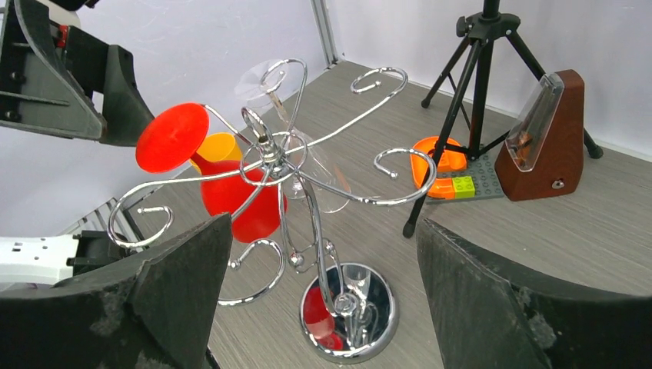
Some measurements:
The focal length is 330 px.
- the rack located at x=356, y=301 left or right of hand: Right.
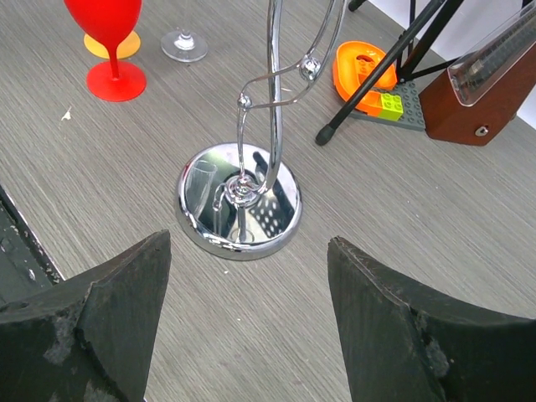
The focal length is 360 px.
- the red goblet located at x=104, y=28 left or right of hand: Left.
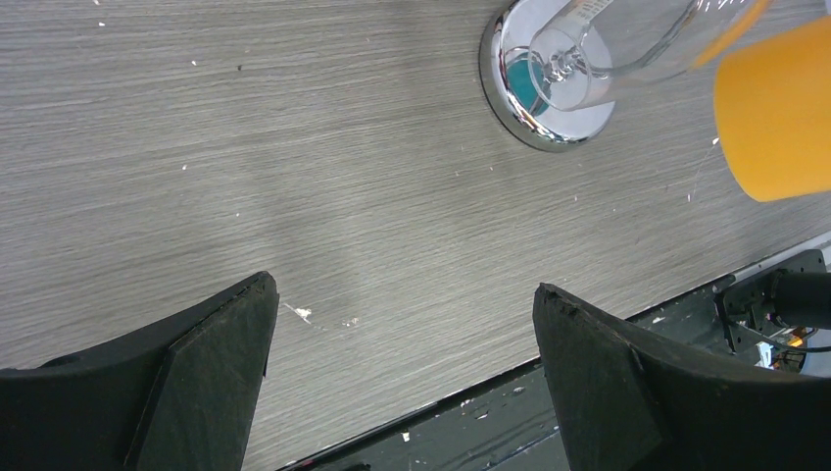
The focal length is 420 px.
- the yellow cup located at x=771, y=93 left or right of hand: Right.
